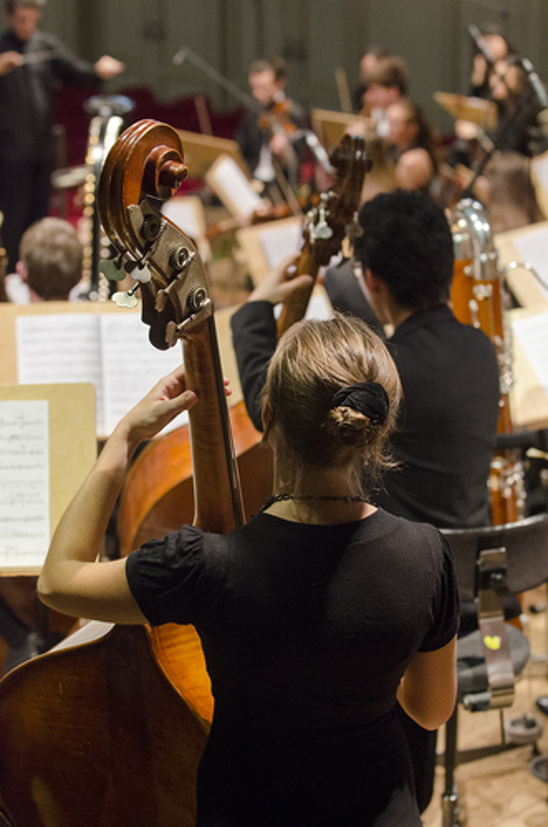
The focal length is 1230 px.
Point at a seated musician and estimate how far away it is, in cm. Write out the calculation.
Pixel: (426, 379)
Edge pixels: (376, 200), (426, 806)
Span in pixels = √((426 - 376)² + (806 - 200)²) = 608 px
True span ≈ 103.2 cm
Depth = focal length · true span / span in pixels = 1230 · 103.2 / 608 = 208.8 cm
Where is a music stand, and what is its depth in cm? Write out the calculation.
Pixel: (207, 152)
Edge pixels: (182, 148), (242, 157)
Span in pixels = √((242 - 182)² + (157 - 148)²) = 61 px
True span ≈ 23.8 cm
Depth = focal length · true span / span in pixels = 1230 · 23.8 / 61 = 479.9 cm
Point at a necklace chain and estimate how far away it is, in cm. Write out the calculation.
Pixel: (308, 497)
Edge pixels: (267, 500), (363, 498)
Span in pixels = √((363 - 267)² + (500 - 498)²) = 96 px
True span ≈ 12.7 cm
Depth = focal length · true span / span in pixels = 1230 · 12.7 / 96 = 162.7 cm
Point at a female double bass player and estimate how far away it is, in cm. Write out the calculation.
Pixel: (293, 596)
Edge pixels: (283, 338), (323, 824)
Span in pixels = √((323 - 283)² + (824 - 338)²) = 488 px
True span ≈ 63.1 cm
Depth = focal length · true span / span in pixels = 1230 · 63.1 / 488 = 159.0 cm
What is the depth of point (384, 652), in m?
1.579
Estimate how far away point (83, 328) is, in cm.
252.9
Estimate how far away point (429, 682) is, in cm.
167.9
